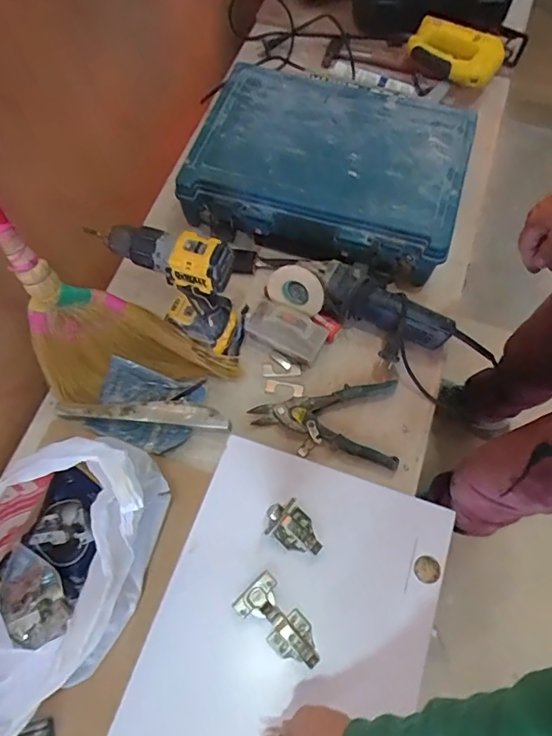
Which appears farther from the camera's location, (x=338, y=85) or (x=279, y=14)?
(x=279, y=14)

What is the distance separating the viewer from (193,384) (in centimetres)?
82.0

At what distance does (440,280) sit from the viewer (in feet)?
2.956

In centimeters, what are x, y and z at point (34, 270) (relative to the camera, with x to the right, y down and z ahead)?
(-31.0, -12.5, 64.7)

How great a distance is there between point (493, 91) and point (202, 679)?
1.222 metres

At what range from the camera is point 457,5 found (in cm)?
106.3

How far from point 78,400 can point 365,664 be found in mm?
562

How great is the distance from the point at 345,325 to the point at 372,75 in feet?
1.918

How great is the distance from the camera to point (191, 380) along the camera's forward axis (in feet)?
2.701

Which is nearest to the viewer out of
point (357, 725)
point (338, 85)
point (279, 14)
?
point (357, 725)

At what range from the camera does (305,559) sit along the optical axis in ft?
2.233

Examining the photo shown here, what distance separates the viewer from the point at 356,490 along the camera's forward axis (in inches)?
28.61

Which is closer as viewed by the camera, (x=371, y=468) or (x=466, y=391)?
(x=371, y=468)

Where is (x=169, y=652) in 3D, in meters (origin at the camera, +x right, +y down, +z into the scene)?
(-0.134, 0.359, 0.635)

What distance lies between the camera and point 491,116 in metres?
1.066

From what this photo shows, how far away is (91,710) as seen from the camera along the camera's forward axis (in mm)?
645

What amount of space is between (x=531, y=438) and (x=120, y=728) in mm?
619

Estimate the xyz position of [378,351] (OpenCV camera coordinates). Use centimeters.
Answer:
(17.1, -2.8, 84.6)

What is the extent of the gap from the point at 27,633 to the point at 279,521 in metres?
0.350

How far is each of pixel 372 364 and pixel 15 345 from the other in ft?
1.816

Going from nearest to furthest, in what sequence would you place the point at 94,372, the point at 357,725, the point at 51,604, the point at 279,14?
the point at 357,725 < the point at 51,604 < the point at 94,372 < the point at 279,14

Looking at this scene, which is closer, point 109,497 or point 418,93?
point 109,497

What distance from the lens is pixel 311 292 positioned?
82.7cm
